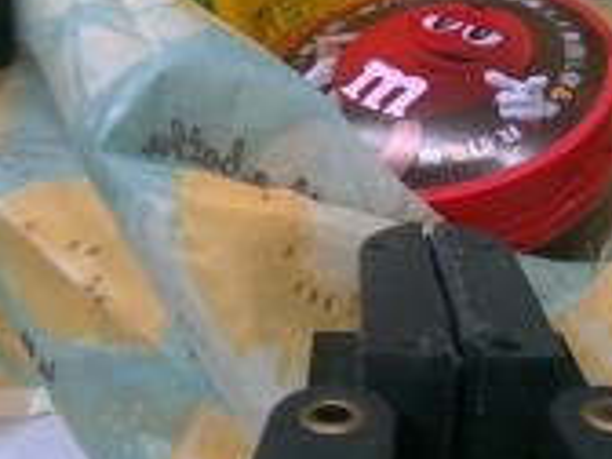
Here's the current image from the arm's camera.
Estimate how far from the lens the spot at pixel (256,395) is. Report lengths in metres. 0.100
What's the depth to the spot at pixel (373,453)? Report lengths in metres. 0.065
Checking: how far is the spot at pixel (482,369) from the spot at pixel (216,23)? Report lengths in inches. 2.9
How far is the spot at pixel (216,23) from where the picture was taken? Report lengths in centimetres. 12.3
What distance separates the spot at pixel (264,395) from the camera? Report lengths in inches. 3.9
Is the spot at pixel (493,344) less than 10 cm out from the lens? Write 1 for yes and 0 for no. 1
